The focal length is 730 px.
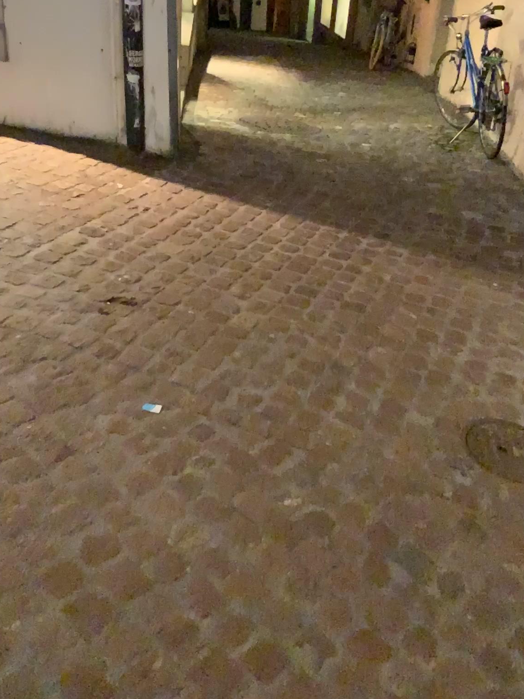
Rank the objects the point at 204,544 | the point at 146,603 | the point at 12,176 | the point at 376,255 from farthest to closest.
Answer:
the point at 12,176 → the point at 376,255 → the point at 204,544 → the point at 146,603

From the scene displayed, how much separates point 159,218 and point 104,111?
1168 mm

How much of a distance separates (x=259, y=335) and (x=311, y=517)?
919mm

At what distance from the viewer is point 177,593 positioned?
1631 millimetres

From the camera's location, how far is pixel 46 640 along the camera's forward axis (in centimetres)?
147

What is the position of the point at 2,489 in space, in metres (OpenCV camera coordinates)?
(-0.64, 0.35, 1.82)

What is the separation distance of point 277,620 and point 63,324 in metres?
1.38

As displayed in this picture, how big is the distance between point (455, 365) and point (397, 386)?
296 mm

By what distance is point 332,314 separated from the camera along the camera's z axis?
2.87 m

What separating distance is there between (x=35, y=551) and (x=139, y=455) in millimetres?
428

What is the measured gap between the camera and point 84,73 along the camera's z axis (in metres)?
4.14

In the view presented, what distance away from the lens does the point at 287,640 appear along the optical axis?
5.13 ft

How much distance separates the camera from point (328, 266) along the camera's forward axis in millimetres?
3247

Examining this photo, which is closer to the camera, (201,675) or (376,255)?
(201,675)

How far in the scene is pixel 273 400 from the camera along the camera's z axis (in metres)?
2.34

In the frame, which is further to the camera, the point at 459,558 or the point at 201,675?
the point at 459,558

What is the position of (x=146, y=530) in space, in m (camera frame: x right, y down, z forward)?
(-0.28, 0.44, 1.78)

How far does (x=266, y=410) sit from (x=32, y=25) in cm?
295

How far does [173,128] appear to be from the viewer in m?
4.45

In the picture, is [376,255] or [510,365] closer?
[510,365]

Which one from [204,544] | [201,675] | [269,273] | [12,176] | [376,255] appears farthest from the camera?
[12,176]

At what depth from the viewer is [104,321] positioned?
2613mm

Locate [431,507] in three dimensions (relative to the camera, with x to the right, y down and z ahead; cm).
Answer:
(46, 43, 201)
